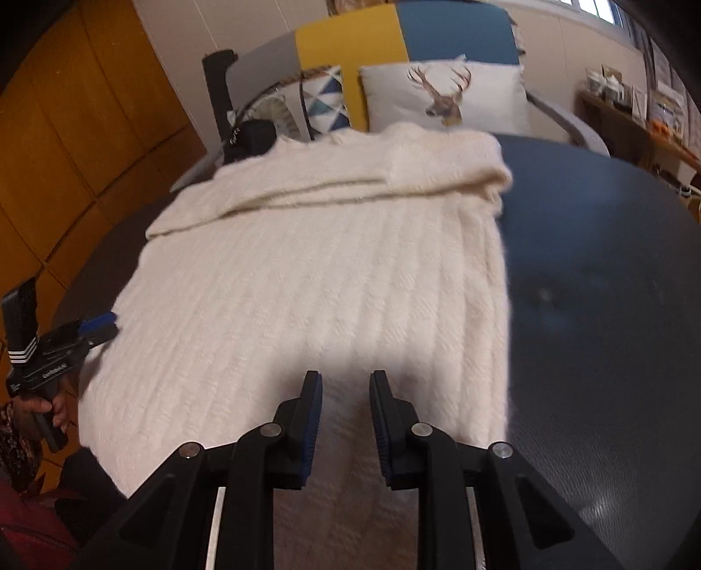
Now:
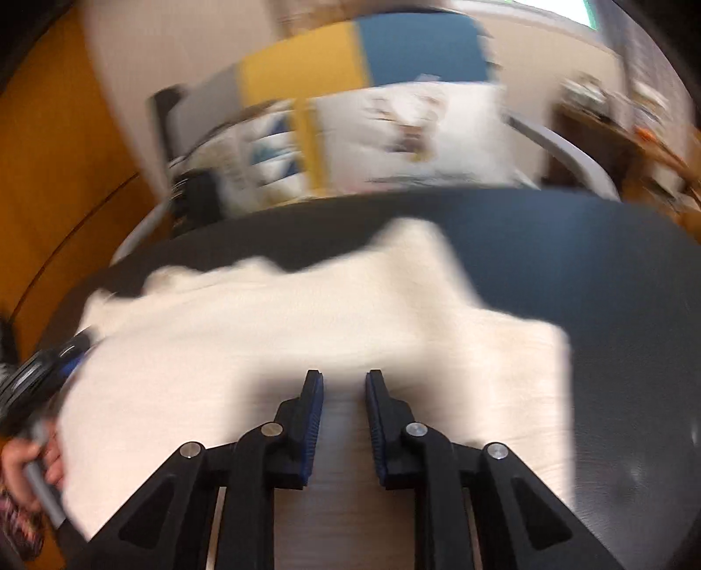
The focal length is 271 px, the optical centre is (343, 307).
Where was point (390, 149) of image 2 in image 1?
[425, 113]
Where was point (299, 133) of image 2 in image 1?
[345, 94]
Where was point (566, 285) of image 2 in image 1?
[544, 182]
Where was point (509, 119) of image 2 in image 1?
[527, 95]
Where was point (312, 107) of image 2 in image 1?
[360, 73]
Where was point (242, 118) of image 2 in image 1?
[298, 78]
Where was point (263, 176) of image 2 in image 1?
[314, 129]
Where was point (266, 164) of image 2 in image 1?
[316, 118]
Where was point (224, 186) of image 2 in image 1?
[276, 136]
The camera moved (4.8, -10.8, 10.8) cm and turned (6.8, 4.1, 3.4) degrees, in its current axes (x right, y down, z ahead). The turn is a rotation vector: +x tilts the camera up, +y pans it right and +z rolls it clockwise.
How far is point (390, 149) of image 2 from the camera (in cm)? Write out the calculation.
Match in image 1: (425, 113)
Lens distortion: too large to triangulate
Estimated depth ≈ 55.5 cm
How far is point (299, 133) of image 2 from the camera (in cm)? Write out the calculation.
Match in image 1: (345, 94)
Lens distortion: too large to triangulate
Estimated depth ≈ 65.9 cm
